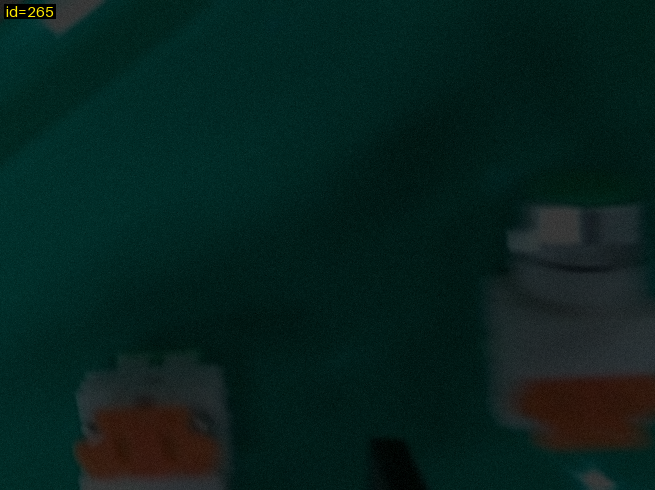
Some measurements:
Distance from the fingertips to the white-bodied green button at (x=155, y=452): 2.5cm.
